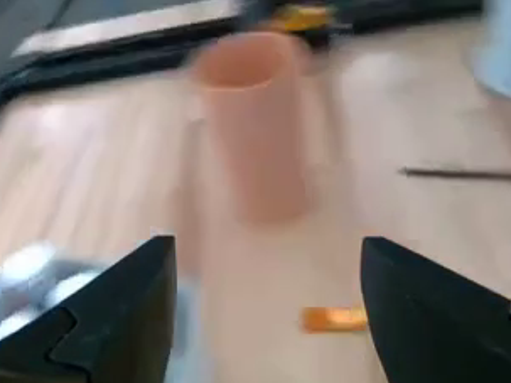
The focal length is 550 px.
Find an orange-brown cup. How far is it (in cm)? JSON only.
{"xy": [248, 66], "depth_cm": 39.4}
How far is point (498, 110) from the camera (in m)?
0.47
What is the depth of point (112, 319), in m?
0.07
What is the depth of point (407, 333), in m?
0.09
